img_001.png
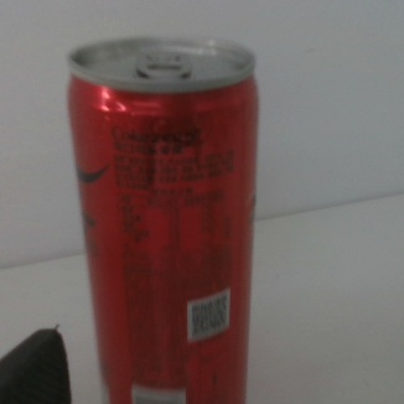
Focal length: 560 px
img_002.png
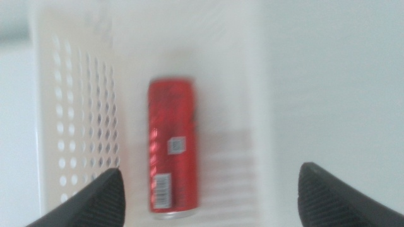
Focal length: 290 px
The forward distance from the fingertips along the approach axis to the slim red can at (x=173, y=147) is fourteen centimetres.
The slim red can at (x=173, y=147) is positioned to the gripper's left.
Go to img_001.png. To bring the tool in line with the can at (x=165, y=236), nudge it left.
